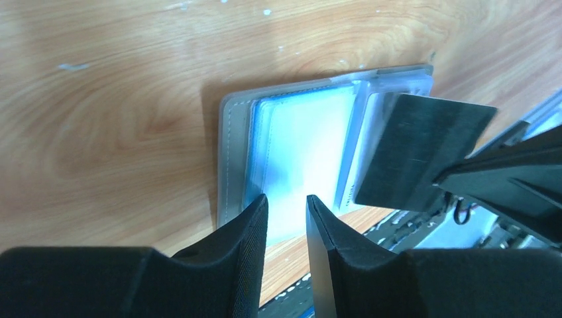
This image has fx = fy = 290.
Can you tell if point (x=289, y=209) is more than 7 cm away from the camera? yes
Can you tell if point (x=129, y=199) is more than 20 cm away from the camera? no
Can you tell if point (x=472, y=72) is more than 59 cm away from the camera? no
